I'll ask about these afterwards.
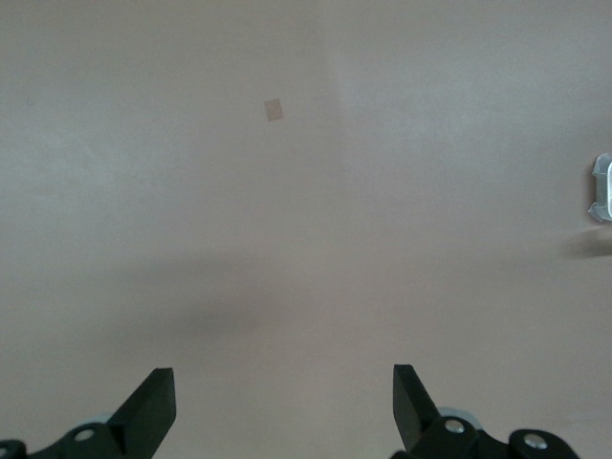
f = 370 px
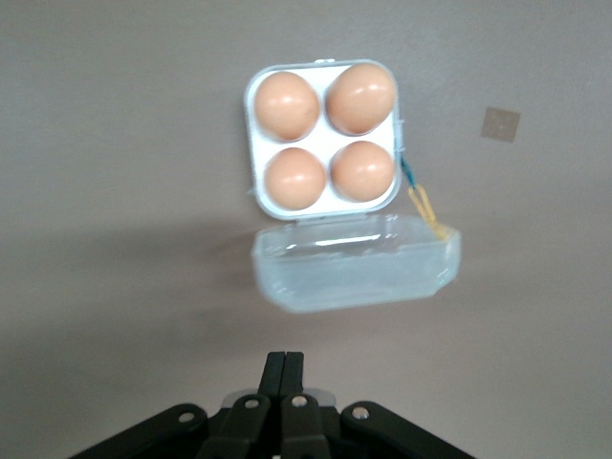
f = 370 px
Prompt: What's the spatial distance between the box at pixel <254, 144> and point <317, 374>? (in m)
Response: Point <317, 374> lies at a distance from the box at pixel <254, 144> of about 0.201 m.

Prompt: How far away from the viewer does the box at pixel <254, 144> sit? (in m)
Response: Along the camera's viewing axis, the box at pixel <254, 144> is 0.249 m out.

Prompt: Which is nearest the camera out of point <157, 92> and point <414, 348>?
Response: Of point <157, 92> and point <414, 348>, the one in front from the camera's view is point <157, 92>.

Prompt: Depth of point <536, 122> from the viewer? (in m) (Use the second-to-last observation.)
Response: The z-distance from the camera to point <536, 122> is 0.555 m.

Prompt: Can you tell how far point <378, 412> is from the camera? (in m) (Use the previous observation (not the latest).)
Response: The z-distance from the camera to point <378, 412> is 0.630 m.

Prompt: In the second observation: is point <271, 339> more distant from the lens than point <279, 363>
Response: Yes

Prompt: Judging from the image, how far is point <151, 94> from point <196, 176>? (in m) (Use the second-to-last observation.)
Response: The estimated distance from point <196, 176> to point <151, 94> is 0.140 m.

